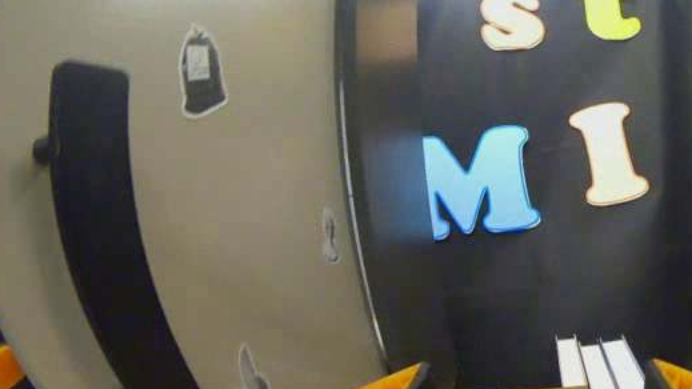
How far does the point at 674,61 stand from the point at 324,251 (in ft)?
3.420

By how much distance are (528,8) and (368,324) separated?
1.033m

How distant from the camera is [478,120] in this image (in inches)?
39.20

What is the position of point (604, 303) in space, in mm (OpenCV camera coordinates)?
(567, 298, 815)

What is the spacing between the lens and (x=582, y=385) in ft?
1.283

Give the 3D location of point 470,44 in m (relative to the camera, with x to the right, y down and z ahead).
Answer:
(0.303, -0.452, 1.035)

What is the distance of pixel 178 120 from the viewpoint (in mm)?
196

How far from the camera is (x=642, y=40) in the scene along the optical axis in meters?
0.855

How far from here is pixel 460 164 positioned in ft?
3.264

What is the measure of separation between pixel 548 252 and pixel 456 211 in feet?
0.800

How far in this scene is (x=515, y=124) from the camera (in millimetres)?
960

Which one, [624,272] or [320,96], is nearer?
[320,96]

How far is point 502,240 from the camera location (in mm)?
934

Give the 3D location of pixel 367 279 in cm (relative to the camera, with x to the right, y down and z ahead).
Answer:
(1.8, 9.6, 42.9)

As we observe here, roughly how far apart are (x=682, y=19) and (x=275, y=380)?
4.099ft

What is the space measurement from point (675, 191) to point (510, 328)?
55.1 cm

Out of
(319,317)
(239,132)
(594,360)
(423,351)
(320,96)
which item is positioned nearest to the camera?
(239,132)

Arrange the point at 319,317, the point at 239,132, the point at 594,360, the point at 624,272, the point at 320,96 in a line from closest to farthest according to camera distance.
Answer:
the point at 239,132 → the point at 319,317 → the point at 320,96 → the point at 594,360 → the point at 624,272

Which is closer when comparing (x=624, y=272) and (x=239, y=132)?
(x=239, y=132)

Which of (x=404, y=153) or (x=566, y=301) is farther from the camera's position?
(x=566, y=301)

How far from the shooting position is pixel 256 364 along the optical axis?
0.731 ft

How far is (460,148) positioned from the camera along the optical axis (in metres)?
1.000

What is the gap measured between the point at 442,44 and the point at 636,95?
0.539 m
